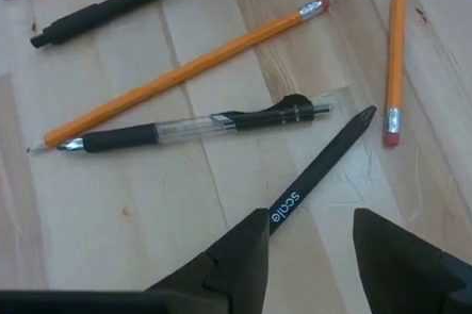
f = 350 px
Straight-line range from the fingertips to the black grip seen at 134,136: 5 in.
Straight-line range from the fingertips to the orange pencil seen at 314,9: 6 in.
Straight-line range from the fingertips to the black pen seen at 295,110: 3 in.
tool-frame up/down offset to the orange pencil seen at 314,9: 3 in up.
